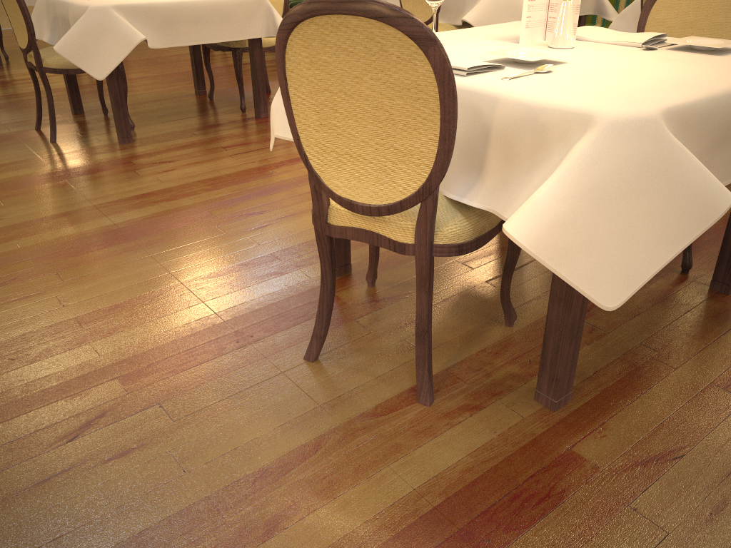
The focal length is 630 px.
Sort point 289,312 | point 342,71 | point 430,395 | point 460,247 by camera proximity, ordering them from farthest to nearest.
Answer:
point 289,312 > point 430,395 > point 460,247 > point 342,71

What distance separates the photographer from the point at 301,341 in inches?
73.5

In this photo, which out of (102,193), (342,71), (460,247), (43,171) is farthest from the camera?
(43,171)

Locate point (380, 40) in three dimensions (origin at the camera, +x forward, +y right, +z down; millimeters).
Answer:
(1230, 28, -454)

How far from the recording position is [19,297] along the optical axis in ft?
6.95

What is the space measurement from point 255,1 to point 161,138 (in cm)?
100

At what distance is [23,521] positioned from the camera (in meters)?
1.30

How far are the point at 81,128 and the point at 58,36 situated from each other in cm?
55

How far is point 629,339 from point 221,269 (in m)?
1.38

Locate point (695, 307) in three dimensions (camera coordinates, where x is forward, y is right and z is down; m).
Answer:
(2.01, 1.05, 0.11)

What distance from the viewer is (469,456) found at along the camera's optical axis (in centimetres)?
145

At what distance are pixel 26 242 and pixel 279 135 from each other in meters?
1.23

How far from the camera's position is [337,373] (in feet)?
5.67

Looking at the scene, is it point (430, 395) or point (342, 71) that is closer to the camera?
point (342, 71)

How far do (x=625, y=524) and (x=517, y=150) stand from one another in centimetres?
80

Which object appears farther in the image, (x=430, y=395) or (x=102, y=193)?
(x=102, y=193)

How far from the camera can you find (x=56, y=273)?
227 centimetres

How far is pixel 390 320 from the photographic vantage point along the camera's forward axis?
1966 millimetres

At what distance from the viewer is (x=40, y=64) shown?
3583 millimetres

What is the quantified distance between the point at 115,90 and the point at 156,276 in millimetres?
1807

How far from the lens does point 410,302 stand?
2061mm

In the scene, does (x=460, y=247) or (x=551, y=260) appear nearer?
(x=551, y=260)

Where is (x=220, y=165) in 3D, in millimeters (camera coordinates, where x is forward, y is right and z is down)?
(3322, -762, -567)
